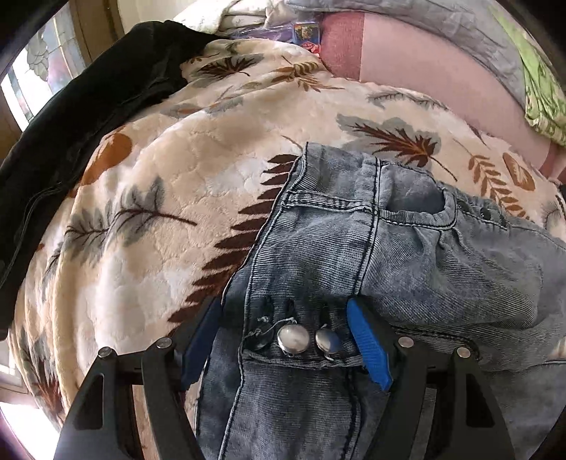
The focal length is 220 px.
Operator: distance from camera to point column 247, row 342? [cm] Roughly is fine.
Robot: Along the camera's viewing axis, point column 247, row 342 is 10 centimeters out.
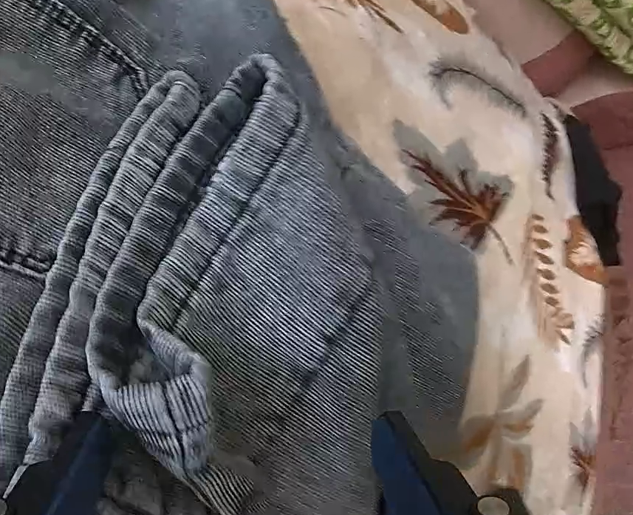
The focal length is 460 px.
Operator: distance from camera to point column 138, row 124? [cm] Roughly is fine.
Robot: Along the camera's viewing axis, point column 138, row 124 is 15 centimeters out.
